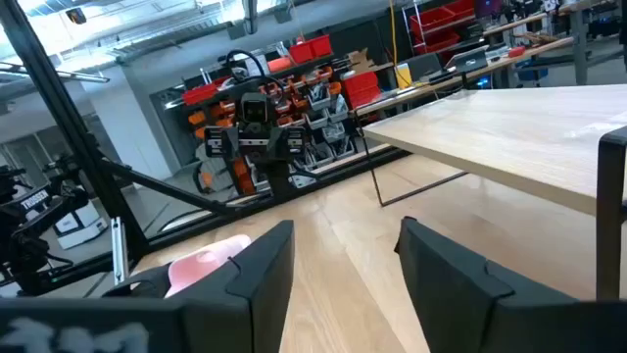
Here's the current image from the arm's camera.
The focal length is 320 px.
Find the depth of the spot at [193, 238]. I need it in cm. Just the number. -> 78.0
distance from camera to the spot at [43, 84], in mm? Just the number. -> 607
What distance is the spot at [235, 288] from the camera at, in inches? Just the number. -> 2.4
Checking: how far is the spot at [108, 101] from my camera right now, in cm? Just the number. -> 469.8
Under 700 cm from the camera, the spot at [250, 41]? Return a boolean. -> True
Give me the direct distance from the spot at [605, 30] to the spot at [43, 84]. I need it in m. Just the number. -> 4.334
